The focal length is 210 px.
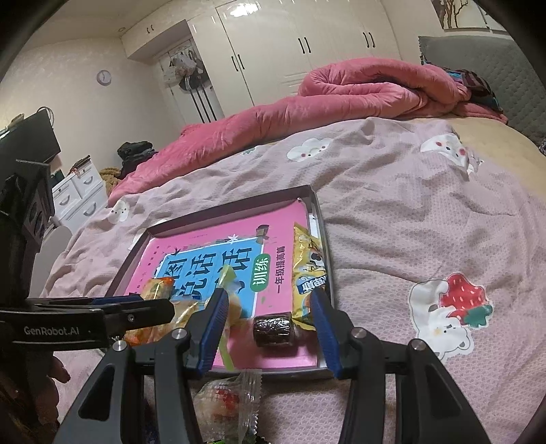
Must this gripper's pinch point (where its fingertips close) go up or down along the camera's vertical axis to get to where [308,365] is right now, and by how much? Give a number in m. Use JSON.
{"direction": "down", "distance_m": 0.057}

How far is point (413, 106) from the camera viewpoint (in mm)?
525

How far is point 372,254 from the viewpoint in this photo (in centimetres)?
18.5

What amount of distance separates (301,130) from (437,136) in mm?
450

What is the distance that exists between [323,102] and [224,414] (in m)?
0.750

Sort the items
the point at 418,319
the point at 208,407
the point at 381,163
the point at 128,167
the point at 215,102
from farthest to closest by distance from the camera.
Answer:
the point at 215,102 → the point at 128,167 → the point at 381,163 → the point at 418,319 → the point at 208,407

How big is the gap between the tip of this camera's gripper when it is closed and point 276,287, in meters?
0.071

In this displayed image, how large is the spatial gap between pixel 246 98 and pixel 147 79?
1.719 meters

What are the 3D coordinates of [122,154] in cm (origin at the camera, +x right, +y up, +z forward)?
(-160.1, 91.4, 170.6)

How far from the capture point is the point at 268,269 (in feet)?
0.724

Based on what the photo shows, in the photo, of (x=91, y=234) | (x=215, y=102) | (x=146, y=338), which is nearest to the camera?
(x=146, y=338)

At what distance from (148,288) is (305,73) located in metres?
2.601

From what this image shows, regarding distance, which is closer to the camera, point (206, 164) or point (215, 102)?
point (206, 164)

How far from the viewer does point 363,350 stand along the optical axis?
6.5 centimetres

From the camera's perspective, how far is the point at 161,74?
217.4cm

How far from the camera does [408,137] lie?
33.9cm

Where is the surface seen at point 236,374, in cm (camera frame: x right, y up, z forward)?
(-2.3, -9.0, 11.8)

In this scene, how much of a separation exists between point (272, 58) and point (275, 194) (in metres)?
2.464

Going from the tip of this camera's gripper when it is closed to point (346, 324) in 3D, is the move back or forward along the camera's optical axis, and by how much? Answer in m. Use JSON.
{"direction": "back", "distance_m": 0.046}

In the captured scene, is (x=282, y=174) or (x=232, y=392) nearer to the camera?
(x=232, y=392)

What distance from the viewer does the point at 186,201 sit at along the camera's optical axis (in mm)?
391

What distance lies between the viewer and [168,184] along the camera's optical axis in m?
0.525

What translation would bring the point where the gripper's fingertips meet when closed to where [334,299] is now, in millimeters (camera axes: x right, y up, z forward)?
(54, -15, 41)

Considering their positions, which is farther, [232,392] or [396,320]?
[396,320]

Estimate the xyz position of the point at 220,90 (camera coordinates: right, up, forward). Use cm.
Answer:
(-61.2, 180.9, 203.9)

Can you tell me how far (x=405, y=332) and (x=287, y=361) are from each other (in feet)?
0.315

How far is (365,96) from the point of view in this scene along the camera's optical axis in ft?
1.767
